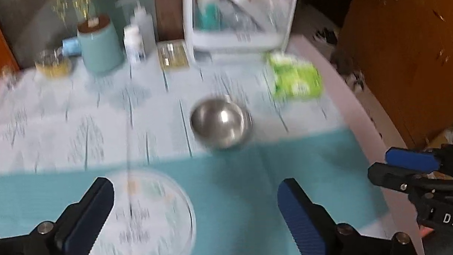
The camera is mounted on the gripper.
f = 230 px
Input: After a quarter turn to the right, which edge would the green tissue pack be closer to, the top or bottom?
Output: bottom
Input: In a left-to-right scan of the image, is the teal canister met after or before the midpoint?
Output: before
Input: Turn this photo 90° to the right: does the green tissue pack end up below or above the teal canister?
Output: below
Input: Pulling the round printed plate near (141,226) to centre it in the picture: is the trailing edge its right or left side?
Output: left
